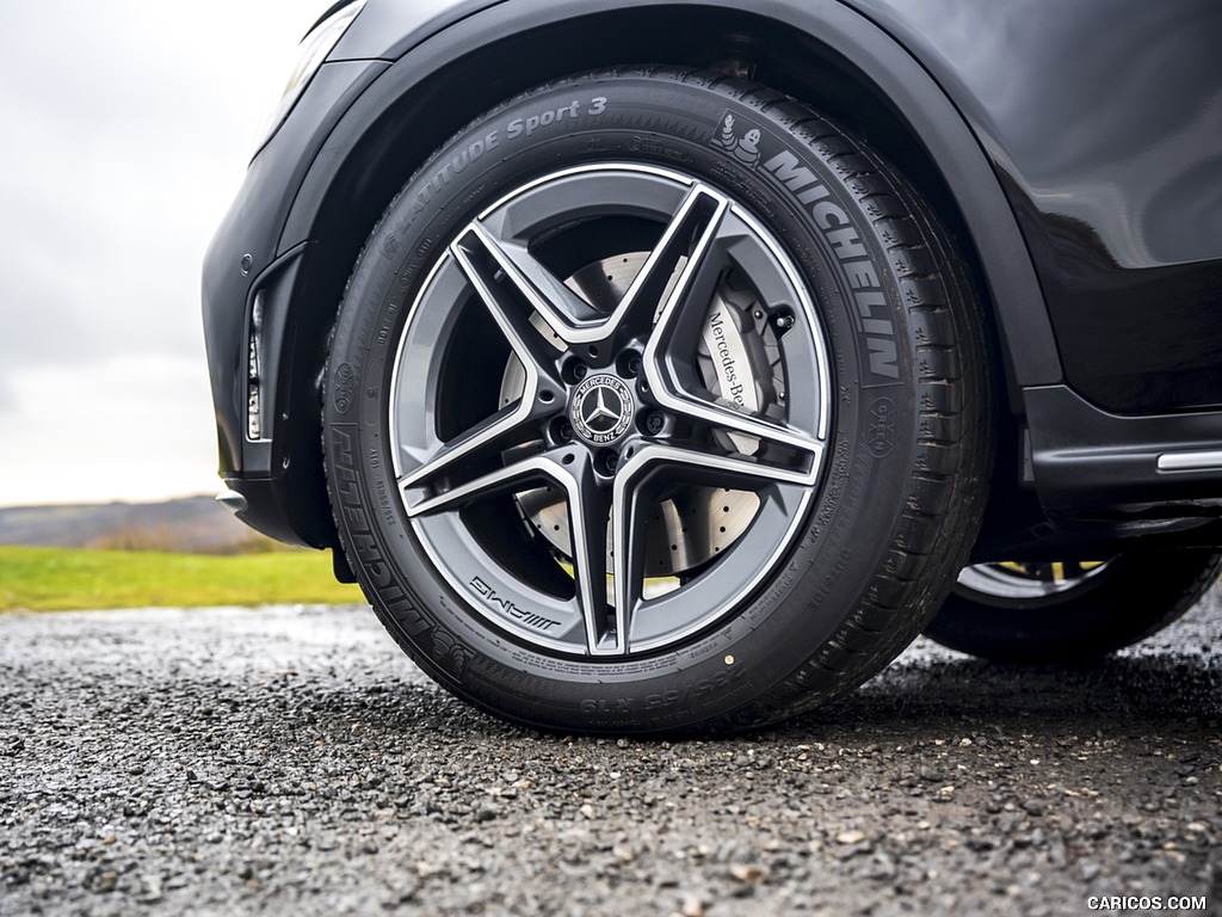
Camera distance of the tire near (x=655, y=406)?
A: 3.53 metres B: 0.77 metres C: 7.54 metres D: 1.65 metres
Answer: D: 1.65 metres
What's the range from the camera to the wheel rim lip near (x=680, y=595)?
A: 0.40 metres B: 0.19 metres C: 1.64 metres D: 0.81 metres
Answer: C: 1.64 metres
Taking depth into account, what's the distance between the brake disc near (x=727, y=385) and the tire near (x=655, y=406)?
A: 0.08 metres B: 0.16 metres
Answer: A: 0.08 metres
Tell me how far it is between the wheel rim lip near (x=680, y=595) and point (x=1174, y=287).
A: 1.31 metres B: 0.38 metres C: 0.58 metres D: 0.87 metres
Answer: C: 0.58 metres
